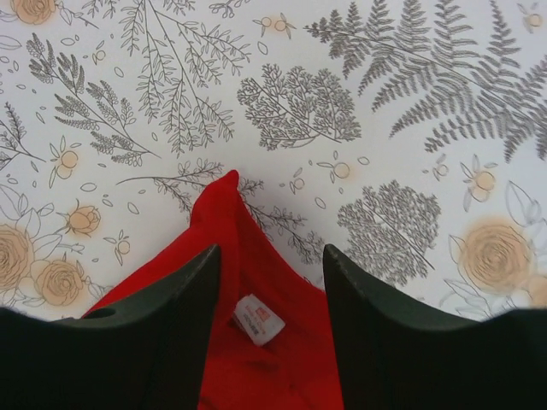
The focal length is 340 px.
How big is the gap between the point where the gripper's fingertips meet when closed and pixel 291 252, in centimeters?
4.4

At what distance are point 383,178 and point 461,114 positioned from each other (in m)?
0.059

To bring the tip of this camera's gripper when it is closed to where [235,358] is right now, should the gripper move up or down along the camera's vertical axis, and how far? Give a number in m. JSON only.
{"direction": "down", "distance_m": 0.058}

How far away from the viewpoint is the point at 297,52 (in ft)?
0.655

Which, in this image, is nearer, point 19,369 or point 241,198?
point 19,369

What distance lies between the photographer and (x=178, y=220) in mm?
196

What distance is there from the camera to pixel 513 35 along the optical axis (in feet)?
0.637

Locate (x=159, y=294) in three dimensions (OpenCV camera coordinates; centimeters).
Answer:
(-3.1, 2.3, 9.0)

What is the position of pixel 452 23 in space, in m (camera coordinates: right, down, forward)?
(0.106, -0.110, 0.196)

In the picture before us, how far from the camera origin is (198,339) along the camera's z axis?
0.107m

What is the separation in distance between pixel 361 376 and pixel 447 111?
166 mm

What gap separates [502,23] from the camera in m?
0.195

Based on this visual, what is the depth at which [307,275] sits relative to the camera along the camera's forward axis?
7.49 inches

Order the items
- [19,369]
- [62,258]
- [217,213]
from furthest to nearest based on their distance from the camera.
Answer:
[62,258] → [217,213] → [19,369]

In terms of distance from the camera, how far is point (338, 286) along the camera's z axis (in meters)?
0.113

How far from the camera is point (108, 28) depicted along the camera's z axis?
20.7 cm

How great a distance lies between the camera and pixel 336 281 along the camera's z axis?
11.7 cm

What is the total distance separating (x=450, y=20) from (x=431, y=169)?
0.090m

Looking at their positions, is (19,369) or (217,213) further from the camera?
(217,213)

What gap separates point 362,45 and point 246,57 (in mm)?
70

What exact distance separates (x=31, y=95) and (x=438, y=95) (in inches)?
9.72

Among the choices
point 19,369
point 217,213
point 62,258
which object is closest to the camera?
point 19,369

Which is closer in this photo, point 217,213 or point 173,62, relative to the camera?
point 217,213

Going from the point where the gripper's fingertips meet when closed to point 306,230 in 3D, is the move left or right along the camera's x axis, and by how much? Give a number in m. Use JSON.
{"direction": "right", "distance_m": 0.020}

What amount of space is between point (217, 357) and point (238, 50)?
6.87 inches

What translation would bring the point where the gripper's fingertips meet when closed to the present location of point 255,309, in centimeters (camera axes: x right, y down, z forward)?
(-0.8, 3.4, 2.8)

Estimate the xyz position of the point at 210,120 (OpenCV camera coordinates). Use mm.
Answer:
(-37, -52, 199)
